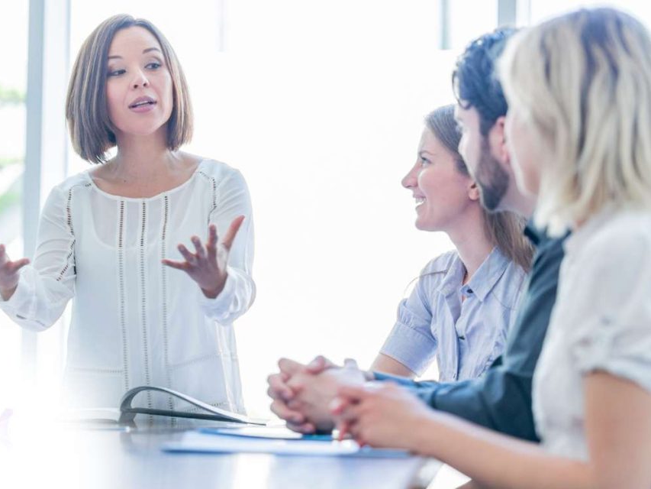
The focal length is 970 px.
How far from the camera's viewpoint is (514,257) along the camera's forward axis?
2.20 m

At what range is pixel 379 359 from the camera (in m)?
2.38

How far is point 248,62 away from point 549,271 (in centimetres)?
248

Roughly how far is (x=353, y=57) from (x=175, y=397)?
6.10 feet

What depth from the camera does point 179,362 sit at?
2.23m

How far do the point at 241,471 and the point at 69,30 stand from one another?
2.92m

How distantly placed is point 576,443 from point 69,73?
9.85ft

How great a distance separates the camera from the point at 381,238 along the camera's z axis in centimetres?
354

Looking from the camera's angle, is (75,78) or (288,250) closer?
(75,78)

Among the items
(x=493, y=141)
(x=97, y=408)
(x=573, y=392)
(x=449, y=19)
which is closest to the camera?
(x=573, y=392)

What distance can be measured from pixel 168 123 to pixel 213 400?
72cm

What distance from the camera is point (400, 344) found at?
237 cm

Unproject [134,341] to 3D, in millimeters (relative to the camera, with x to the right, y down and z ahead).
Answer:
(-444, 224, 2255)

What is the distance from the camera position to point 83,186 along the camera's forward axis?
2.39 meters

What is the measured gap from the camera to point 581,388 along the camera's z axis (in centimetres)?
102

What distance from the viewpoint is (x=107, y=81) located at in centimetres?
241

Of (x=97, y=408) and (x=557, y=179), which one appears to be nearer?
(x=557, y=179)

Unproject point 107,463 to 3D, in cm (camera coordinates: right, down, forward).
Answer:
(-27, 27, 121)

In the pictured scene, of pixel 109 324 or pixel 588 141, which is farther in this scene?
pixel 109 324

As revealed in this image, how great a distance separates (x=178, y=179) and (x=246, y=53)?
1414 millimetres

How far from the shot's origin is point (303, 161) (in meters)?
3.64

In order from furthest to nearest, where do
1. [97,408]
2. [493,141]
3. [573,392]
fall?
[97,408] > [493,141] > [573,392]

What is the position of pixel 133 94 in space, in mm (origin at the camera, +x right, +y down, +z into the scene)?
(-465, -363, 2347)
